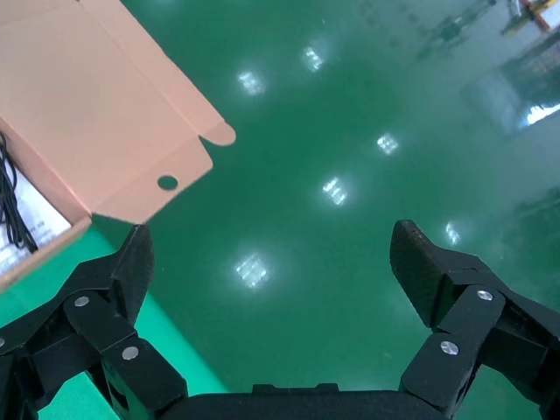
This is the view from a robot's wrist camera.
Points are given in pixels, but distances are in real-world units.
The distance separating the spot at (426,357) and the spot at (75,80) is roughly 18.5 in.
The spot at (426,357) and the spot at (217,384) differ in depth, and the closer of them is the spot at (426,357).
Along the camera's viewing axis, the spot at (237,198) is 22.7 in out.
Between the spot at (75,80) and the spot at (141,386), the one closer to the camera is the spot at (141,386).
The distance between the lens and the spot at (105,44) is 18.5 in.
